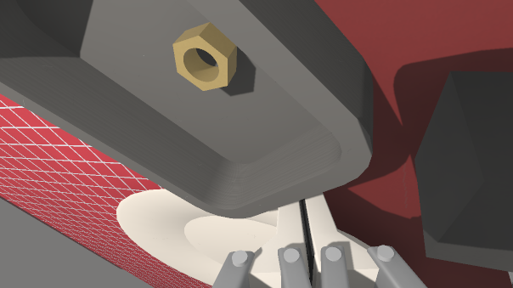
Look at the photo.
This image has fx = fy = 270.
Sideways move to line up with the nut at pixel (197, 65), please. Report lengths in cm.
Left 3.5 cm
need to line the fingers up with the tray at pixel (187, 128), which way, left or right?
Left
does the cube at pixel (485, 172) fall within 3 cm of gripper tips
No
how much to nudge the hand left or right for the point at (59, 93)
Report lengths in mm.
Left 83 mm
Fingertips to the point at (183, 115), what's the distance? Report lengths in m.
0.061 m
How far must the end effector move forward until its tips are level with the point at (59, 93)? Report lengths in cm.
0.6 cm
